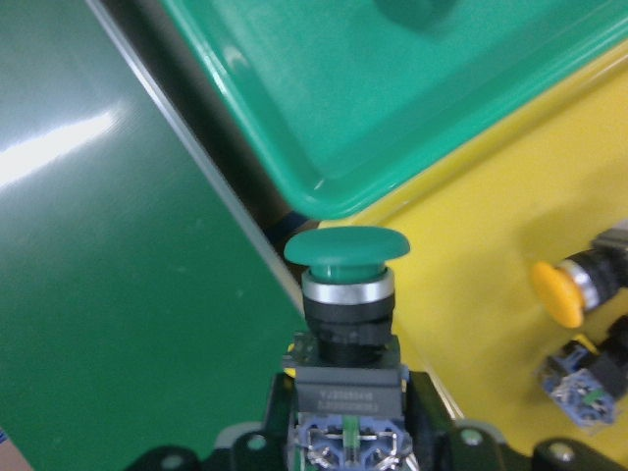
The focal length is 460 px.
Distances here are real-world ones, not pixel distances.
Operator: Please compute the straight-line distance between pixel <302, 104> and pixel <149, 113>. Roughly is fine.
Robot: 88 mm
Operator: Please compute the straight-line distance between pixel <367, 120> and pixel <183, 289>. Roughly is fine.
Robot: 135 mm
Operator: Please compute the straight-line distance between pixel <282, 155> and pixel <113, 340>. Roughly is fine.
Robot: 120 mm
Operator: Tell me the distance from the viewpoint to pixel <302, 104>. Roughly is fine.
Robot: 255 mm
Operator: Work out how far pixel <113, 340> is from the camera's viewpoint. Roughly is fine.
Robot: 209 mm
Operator: Camera-to-pixel <149, 113> range? Roughly is fine.
Robot: 199 mm
Operator: Pixel <183, 289> further away than pixel <441, 100>?
Robot: no
Operator: Looking at this photo, what's the depth of pixel <367, 120>? Roughly is fine.
Robot: 255 mm
